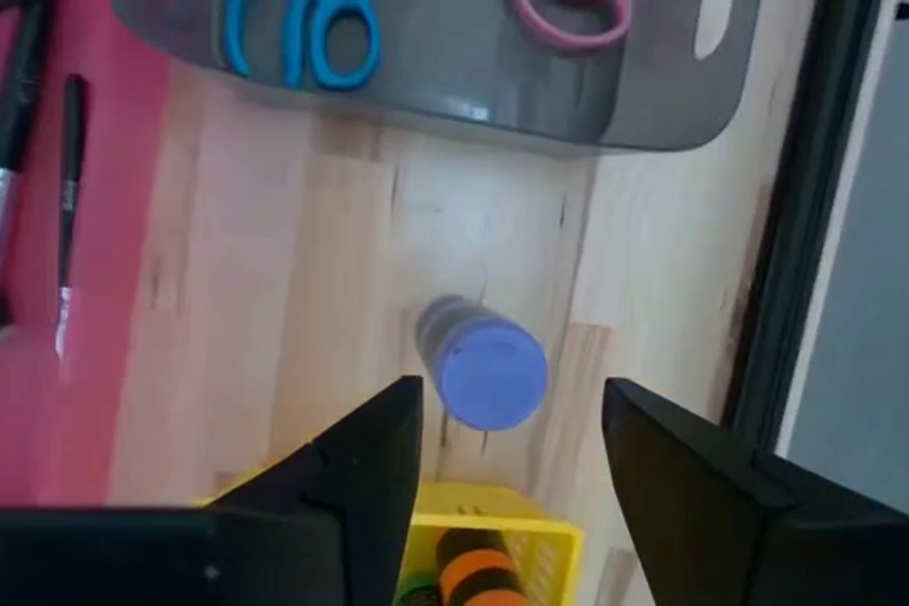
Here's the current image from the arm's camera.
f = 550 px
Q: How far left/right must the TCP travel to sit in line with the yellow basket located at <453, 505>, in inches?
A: 0.6 inches left, roughly.
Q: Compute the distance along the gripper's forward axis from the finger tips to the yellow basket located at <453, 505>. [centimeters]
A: Estimated 9.1 centimeters.
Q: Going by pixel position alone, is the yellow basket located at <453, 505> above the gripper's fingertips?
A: No.
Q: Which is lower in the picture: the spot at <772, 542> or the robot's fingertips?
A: In the picture, the spot at <772, 542> appears lower than the robot's fingertips.
